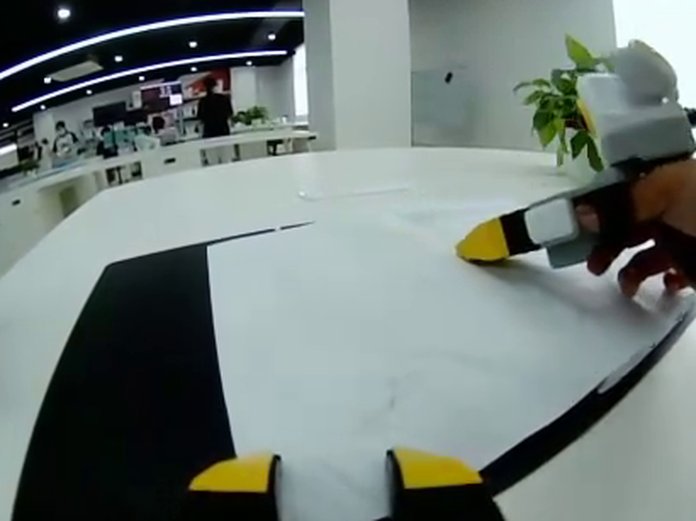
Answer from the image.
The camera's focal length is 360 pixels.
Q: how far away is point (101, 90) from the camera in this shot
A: 4951 mm.
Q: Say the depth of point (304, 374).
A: 159 mm.
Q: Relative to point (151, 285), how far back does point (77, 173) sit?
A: 1537 mm.
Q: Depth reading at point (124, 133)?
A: 4236 mm.
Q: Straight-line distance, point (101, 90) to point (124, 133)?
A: 2043 mm.
